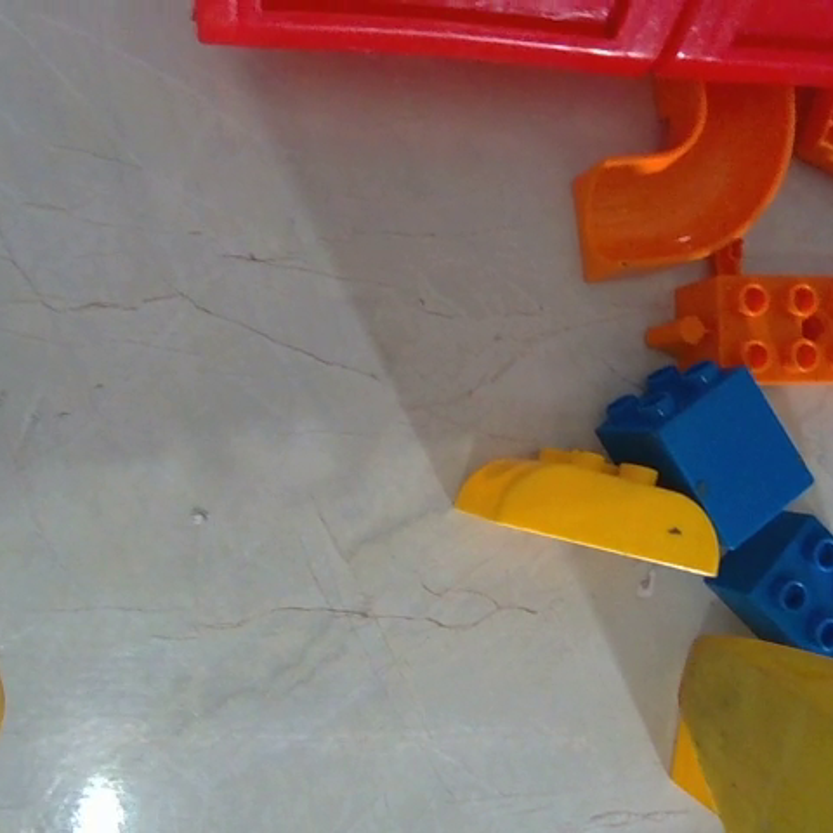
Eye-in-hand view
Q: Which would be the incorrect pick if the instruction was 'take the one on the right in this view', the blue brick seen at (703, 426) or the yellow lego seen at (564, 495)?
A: the yellow lego
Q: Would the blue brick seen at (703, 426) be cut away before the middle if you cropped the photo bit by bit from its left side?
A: no
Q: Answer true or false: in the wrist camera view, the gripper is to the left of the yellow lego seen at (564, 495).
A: true
